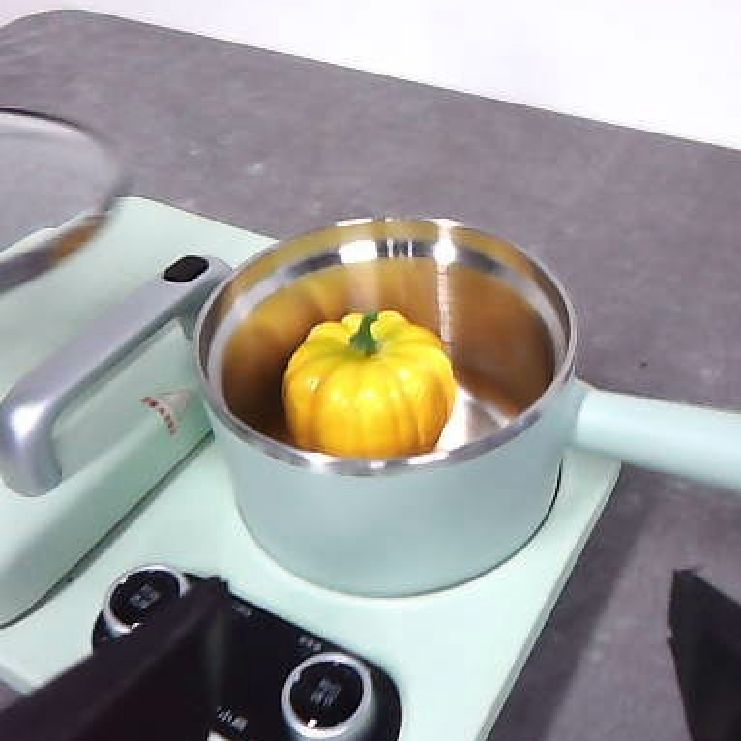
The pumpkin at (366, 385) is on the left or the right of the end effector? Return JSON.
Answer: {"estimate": "left"}
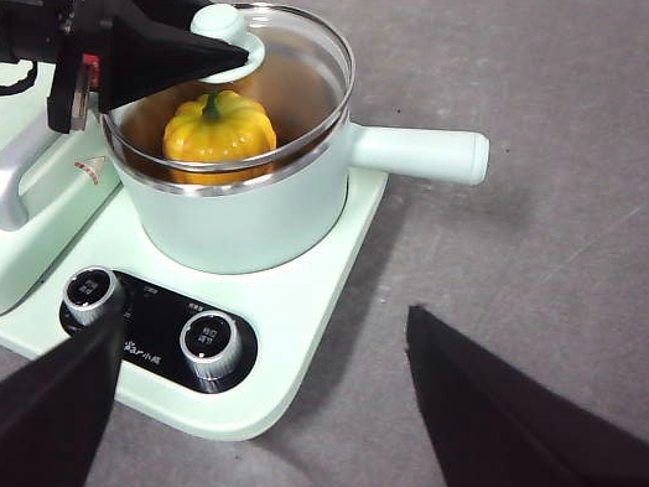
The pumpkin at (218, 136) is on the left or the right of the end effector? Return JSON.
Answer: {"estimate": "left"}
